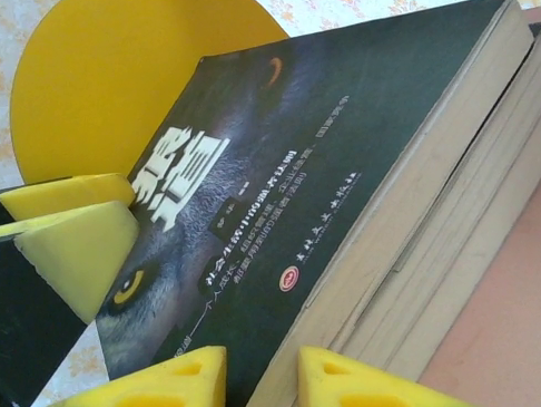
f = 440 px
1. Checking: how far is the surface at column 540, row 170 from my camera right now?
4.7 inches
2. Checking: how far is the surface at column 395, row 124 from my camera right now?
4.1 inches
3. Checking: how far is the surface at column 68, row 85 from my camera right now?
9.7 inches
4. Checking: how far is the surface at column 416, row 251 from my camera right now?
4.0 inches
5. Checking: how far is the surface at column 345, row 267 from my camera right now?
3.7 inches
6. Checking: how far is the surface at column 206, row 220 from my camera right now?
5.9 inches
